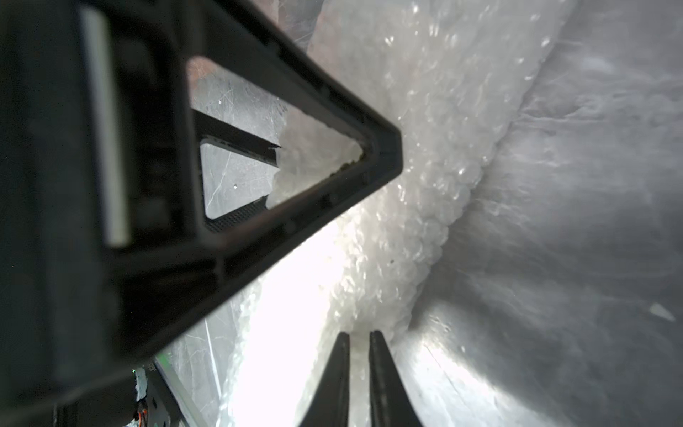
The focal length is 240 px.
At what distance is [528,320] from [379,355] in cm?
7.3

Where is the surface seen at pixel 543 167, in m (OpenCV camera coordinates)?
(0.084, -0.017, 0.106)

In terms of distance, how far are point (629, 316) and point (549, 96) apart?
0.285 ft

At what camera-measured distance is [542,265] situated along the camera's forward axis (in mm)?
104

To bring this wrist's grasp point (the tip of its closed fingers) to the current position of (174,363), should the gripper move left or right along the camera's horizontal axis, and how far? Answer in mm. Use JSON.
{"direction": "left", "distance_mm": 218}

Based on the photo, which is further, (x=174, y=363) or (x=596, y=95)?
(x=174, y=363)

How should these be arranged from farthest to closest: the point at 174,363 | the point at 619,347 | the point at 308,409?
the point at 174,363, the point at 619,347, the point at 308,409

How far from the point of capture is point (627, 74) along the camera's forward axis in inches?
3.66

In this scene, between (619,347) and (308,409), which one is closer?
(308,409)

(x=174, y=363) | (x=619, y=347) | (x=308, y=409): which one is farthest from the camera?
(x=174, y=363)

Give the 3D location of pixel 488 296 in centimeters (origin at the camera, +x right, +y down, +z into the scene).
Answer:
(6.5, 3.9, 11.4)

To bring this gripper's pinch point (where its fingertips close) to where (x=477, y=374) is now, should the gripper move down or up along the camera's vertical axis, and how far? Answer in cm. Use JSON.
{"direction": "down", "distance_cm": 2.4}

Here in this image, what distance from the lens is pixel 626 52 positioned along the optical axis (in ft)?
0.307

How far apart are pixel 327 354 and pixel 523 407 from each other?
0.090 metres

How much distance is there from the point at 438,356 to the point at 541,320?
0.165 ft

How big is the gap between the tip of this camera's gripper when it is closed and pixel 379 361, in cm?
2.0

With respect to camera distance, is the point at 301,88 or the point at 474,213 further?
the point at 474,213

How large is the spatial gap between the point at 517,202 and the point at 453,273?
0.143 ft

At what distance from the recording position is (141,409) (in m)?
0.296

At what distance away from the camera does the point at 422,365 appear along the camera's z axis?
128 millimetres

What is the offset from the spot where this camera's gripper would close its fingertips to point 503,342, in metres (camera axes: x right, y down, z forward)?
(0.069, 0.007, 0.014)

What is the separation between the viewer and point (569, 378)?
0.096m

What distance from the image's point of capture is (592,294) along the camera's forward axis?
0.309ft

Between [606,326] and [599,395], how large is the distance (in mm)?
25

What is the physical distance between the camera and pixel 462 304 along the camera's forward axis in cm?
12.0

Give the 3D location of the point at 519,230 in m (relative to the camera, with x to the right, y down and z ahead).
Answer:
(0.076, 0.010, 0.109)

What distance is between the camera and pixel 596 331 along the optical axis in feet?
0.305
